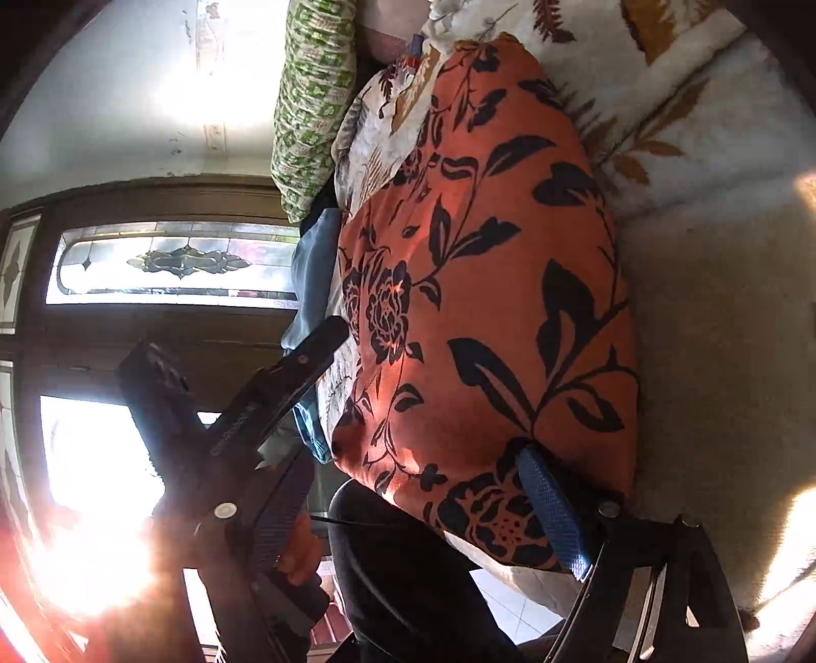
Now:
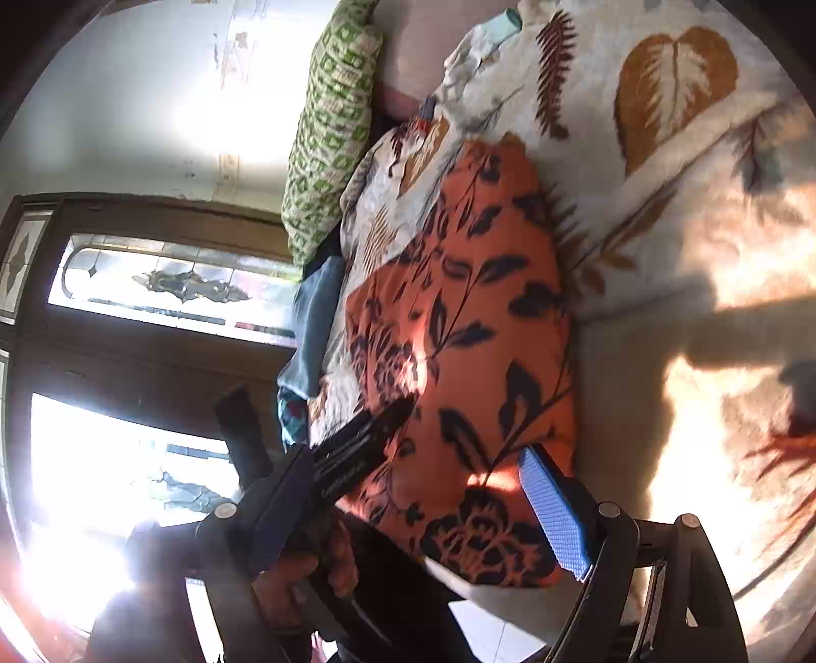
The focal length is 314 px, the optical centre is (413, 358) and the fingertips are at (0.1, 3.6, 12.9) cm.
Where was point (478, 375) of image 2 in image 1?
[500, 288]
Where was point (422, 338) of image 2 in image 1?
[419, 255]
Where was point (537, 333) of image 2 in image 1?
[577, 224]
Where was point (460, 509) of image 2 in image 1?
[497, 466]
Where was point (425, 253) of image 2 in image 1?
[421, 166]
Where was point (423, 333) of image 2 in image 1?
[421, 248]
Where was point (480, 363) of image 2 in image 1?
[502, 271]
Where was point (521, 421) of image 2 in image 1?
[571, 346]
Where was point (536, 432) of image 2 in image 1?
[591, 361]
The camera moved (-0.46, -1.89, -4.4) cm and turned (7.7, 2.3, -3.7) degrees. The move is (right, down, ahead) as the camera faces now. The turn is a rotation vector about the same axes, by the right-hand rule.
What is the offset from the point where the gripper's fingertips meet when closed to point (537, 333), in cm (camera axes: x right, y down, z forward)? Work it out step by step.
Same point in image 1: (577, 224)
Lens distortion: too large to triangulate
Depth by eye ≈ 14.2 cm
Right of the camera ≈ 6.0 cm
Down from the camera ≈ -1.2 cm
From the fingertips = (right, down, depth) - fingertips = (6.0, -1.2, 14.2) - (0.1, 3.6, 12.9) = (5.9, -4.8, 1.3) cm
If I closed now, would that point be between the fingertips? no
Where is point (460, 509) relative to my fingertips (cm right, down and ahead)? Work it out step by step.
Same point in image 1: (497, 466)
Lens distortion: too large to triangulate
Depth by eye ≈ 15.7 cm
Right of the camera ≈ 2.6 cm
Down from the camera ≈ 8.3 cm
From the fingertips = (right, down, depth) - fingertips = (2.6, 8.3, 15.7) - (0.1, 3.6, 12.9) = (2.5, 4.7, 2.8) cm
If I closed now, would that point be between the fingertips? no
